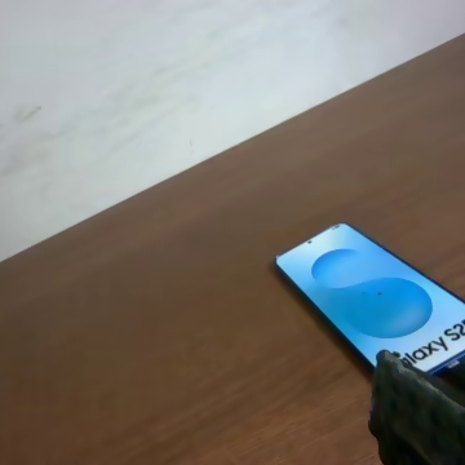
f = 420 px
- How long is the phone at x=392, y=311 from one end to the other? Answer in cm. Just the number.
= 15.5
